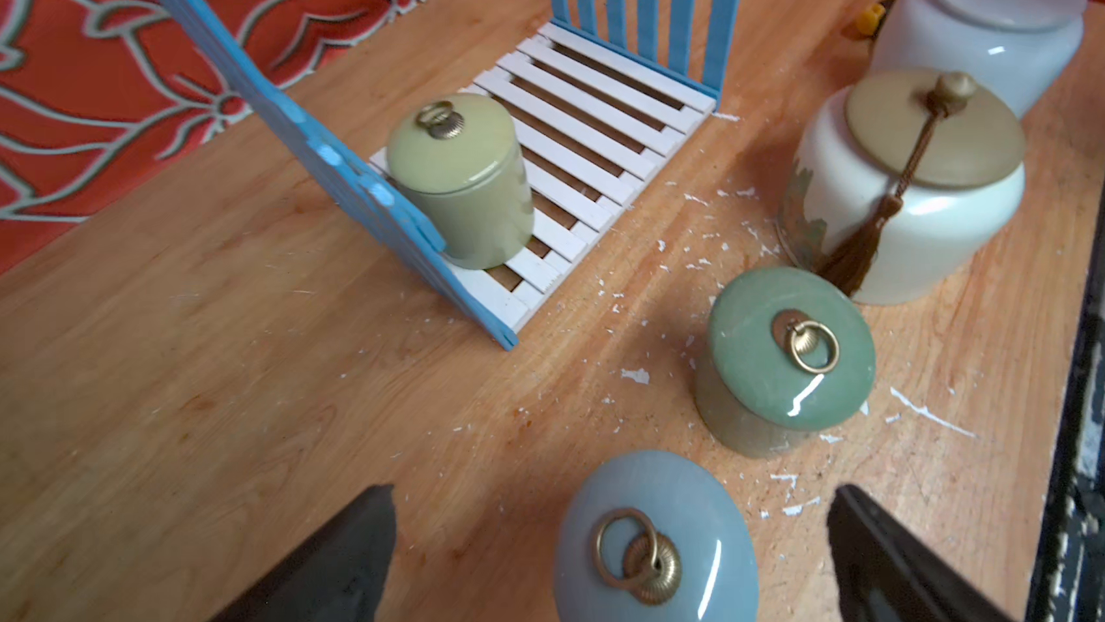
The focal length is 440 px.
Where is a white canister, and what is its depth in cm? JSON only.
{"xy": [986, 17], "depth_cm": 30.1}
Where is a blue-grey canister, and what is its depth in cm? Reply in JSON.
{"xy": [657, 572], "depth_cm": 15.5}
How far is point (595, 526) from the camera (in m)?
0.172
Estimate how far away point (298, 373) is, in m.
0.309
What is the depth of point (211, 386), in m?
0.306
